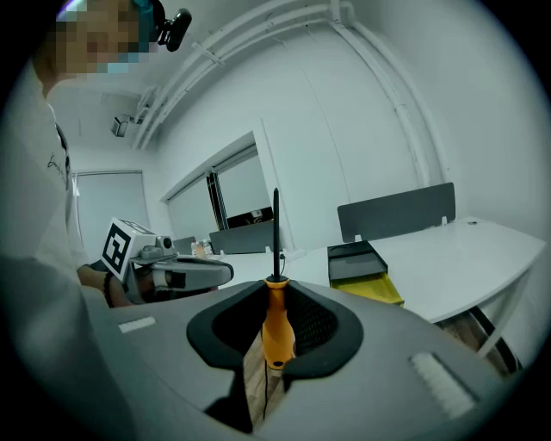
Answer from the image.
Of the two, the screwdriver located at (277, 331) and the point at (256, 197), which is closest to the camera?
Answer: The screwdriver located at (277, 331).
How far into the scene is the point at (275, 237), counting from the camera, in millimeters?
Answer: Roughly 114mm.
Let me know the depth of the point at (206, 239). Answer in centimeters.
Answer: Roughly 162.3cm.
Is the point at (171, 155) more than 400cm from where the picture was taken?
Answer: No.
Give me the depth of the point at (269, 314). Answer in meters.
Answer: Roughly 0.103m.
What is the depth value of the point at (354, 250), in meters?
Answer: Roughly 0.513m.
